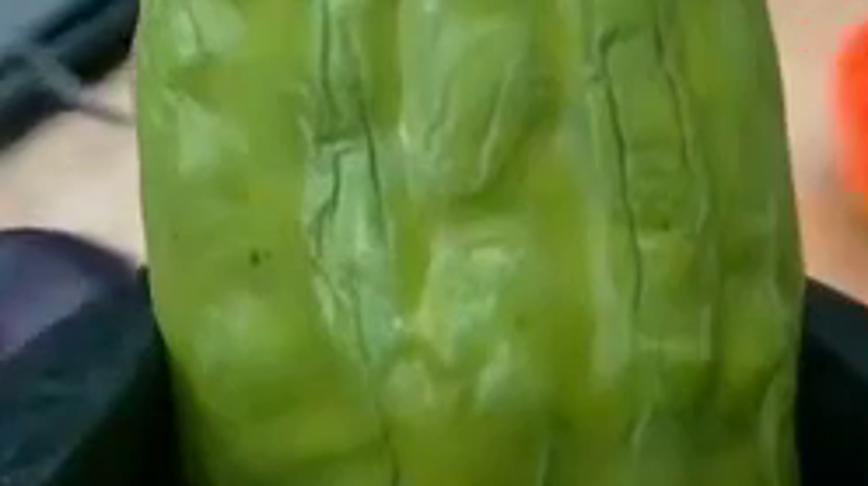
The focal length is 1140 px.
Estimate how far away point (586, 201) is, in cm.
7.2
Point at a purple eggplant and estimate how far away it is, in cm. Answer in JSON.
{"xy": [15, 281], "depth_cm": 22.9}
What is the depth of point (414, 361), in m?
0.07
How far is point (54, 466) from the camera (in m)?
0.07
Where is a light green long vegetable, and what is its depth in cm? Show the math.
Pixel: (474, 211)
Edge pixels: (141, 142), (774, 72)
Size in pixels = √((774 − 141)² + (142 − 72)²) = 637 px
Real size ≈ 4.4 cm
Depth = focal length × real size ÷ size in pixels = 1140 × 4.4 ÷ 637 = 7.9 cm
